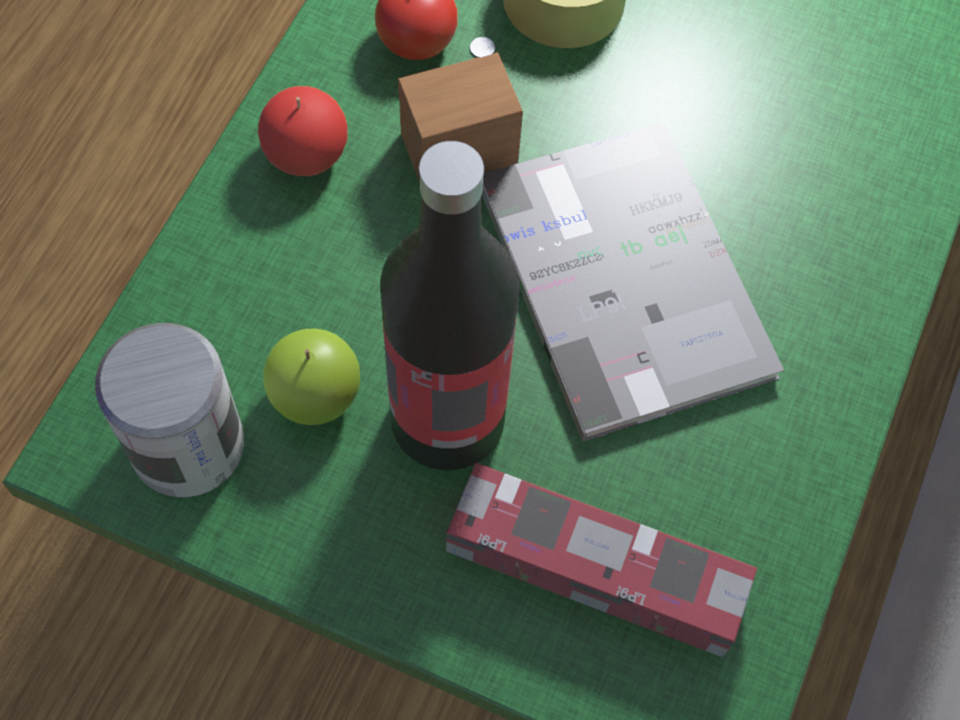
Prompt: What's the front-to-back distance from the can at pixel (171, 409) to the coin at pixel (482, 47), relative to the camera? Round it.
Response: I'd say 25cm.

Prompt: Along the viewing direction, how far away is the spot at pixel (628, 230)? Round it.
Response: The spot at pixel (628, 230) sits about 97cm away.

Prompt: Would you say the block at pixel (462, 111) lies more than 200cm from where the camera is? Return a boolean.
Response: False

